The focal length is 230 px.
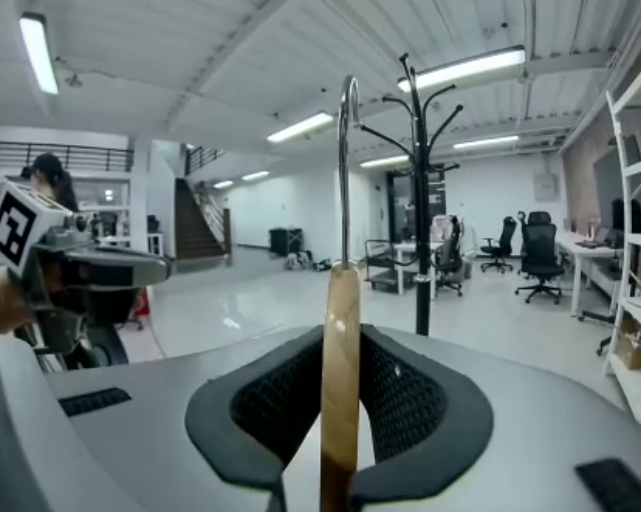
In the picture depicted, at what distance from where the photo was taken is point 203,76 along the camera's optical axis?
1960mm

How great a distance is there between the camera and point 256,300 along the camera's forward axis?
3.536 meters

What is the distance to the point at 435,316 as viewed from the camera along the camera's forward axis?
2585 mm

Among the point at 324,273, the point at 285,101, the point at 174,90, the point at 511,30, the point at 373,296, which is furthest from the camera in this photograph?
the point at 324,273

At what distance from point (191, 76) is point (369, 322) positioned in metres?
3.542

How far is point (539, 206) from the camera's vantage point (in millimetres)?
3783

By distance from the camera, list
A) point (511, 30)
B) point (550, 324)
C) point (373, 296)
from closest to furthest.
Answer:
1. point (511, 30)
2. point (550, 324)
3. point (373, 296)

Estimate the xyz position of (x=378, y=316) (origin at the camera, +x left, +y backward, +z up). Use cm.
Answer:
(-69.6, -279.9, -75.1)

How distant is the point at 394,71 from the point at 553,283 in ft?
12.425

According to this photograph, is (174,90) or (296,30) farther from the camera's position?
(174,90)

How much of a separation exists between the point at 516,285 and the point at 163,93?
19.343 feet

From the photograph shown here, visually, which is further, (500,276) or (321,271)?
(321,271)

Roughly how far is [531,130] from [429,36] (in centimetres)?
303.8

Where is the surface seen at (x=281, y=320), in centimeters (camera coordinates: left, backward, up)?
(48.0, -284.3, -79.4)

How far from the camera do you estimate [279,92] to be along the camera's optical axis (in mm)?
2538

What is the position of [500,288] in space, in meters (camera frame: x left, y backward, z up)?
(-2.761, -3.042, -0.610)

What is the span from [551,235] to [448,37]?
2853mm

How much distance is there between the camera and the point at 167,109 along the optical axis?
2.750 meters

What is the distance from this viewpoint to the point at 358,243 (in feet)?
17.753

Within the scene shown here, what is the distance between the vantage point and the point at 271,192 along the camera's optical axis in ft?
19.776

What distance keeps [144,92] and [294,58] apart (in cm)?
210.0

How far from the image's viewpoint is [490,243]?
164.81 inches

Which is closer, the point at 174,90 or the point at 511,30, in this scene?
the point at 511,30
